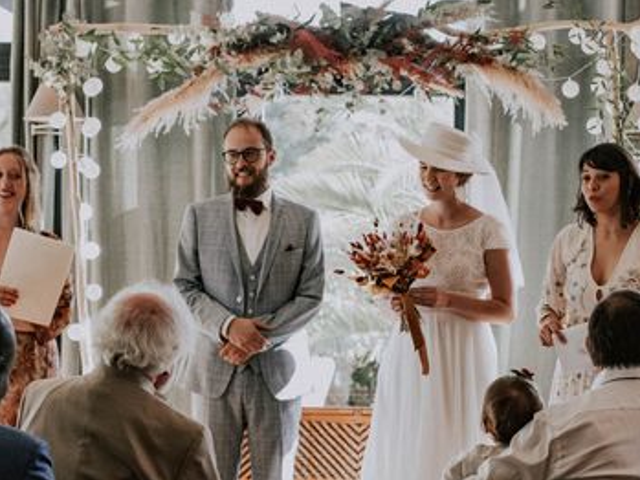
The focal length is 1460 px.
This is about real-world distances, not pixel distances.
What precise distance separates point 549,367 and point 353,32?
6.41 feet

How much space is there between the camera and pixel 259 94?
18.9 feet

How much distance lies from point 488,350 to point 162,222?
7.17 ft

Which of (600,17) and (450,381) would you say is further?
(600,17)

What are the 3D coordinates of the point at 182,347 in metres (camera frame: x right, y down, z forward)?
(-0.32, 0.25, 3.36)

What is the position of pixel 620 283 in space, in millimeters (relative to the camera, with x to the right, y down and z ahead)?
(1004, 144, 4870)

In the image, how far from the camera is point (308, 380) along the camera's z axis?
17.5 ft

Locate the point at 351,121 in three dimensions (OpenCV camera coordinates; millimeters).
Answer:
(149, -564, 7007)

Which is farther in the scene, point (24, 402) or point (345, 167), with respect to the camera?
point (345, 167)

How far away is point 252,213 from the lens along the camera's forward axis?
208 inches

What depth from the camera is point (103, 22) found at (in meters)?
6.88

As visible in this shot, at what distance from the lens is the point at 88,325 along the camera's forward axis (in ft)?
20.7

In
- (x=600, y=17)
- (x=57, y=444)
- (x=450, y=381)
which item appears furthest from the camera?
(x=600, y=17)

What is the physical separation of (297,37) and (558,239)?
130cm

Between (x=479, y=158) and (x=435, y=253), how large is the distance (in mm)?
382

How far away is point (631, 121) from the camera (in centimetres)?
628

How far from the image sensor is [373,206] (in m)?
6.98

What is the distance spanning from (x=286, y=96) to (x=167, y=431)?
3477mm

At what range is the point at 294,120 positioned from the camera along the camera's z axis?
23.2 ft

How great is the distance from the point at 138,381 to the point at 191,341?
0.20m

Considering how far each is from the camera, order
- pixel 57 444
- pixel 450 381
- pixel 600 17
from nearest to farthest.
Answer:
pixel 57 444 < pixel 450 381 < pixel 600 17

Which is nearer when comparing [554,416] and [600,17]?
[554,416]

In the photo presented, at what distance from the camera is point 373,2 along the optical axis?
6.98 meters
